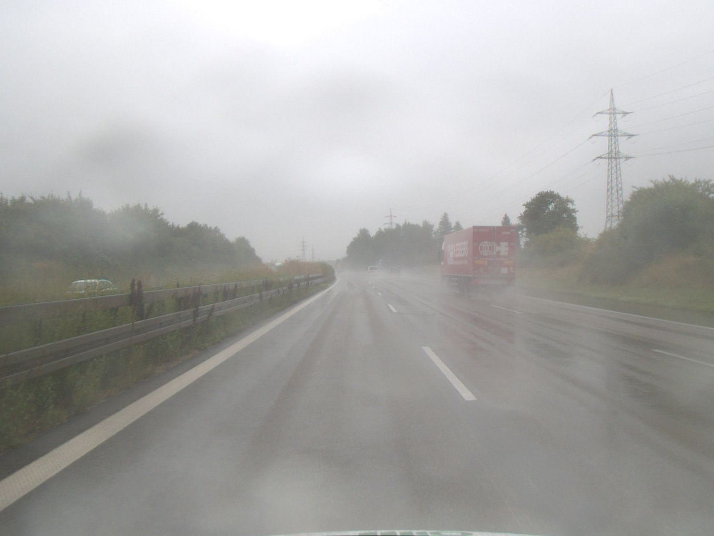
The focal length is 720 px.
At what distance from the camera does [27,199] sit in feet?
237

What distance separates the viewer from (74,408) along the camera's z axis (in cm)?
806

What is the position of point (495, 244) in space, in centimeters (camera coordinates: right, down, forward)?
(820, -132, 4240)

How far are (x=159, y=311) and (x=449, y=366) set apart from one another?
17.2 ft

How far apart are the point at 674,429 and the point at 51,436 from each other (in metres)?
5.99

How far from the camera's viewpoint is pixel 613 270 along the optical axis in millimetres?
48531

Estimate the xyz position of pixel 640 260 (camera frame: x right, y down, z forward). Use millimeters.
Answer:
(17302, -464, 43562)

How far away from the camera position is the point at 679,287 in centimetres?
3678

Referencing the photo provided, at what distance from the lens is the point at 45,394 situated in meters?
7.71

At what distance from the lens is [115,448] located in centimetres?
651

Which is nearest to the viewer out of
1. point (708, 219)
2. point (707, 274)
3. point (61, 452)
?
point (61, 452)

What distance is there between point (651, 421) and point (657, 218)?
4085 cm

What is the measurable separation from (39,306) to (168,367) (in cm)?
406

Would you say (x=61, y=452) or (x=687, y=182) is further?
(x=687, y=182)

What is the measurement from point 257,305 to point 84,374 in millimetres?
14929

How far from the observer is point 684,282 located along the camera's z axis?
3666 centimetres

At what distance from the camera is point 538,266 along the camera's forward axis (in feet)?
139

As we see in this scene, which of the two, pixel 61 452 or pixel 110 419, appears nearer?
pixel 61 452

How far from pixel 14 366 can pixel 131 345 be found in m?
3.29

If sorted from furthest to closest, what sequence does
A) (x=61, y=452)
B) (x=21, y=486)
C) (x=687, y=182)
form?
(x=687, y=182)
(x=61, y=452)
(x=21, y=486)

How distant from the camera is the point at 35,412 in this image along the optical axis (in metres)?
7.12

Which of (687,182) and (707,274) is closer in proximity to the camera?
(707,274)

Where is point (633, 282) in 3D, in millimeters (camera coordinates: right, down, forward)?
(16816, 852, 43419)
